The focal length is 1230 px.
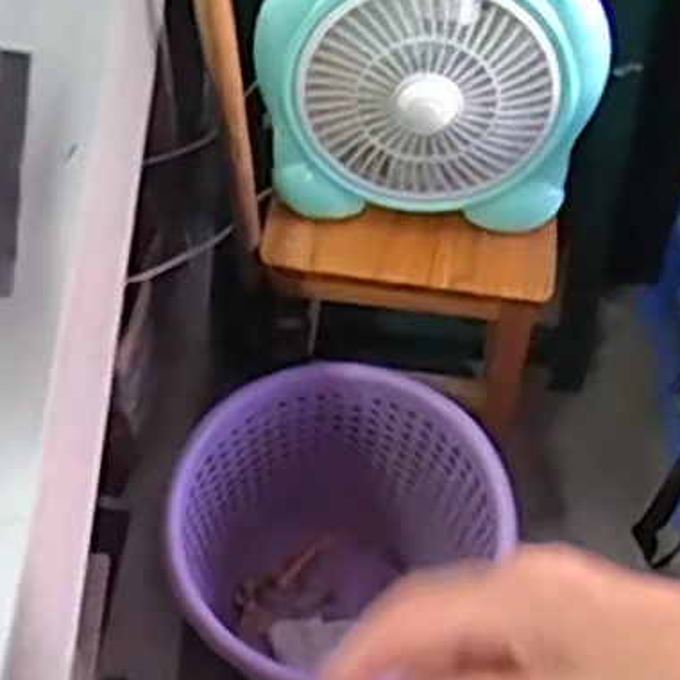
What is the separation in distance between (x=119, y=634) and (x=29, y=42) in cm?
55.0

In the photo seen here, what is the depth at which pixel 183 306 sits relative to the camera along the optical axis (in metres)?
1.119

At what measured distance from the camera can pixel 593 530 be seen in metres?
1.348

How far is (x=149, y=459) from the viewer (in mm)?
1067

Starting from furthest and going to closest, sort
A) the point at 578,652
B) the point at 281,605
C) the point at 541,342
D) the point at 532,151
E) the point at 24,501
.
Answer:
the point at 541,342 → the point at 281,605 → the point at 532,151 → the point at 24,501 → the point at 578,652

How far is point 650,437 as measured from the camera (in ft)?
4.569

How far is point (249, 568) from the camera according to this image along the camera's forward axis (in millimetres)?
1239

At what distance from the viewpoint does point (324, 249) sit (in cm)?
94.4

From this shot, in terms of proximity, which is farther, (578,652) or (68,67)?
(68,67)

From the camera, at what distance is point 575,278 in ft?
4.398

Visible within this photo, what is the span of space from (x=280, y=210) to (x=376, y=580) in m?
0.430

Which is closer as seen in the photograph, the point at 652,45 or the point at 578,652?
the point at 578,652

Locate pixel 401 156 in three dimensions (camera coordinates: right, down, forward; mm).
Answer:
(45, -134, 896)

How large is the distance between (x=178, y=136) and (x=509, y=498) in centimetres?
41.5

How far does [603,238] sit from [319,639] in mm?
502

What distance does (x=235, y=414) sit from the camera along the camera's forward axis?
104.0cm

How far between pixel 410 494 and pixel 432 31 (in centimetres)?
43.5

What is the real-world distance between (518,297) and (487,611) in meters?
0.551

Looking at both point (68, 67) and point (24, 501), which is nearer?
point (24, 501)

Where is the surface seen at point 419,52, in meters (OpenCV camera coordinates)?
(0.054, -0.195, 0.831)

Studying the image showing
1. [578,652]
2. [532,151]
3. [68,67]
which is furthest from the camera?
[532,151]

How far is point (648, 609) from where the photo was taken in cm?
38.1

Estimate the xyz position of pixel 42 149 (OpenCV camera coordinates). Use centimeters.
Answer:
(-14.3, -9.1, 58.2)
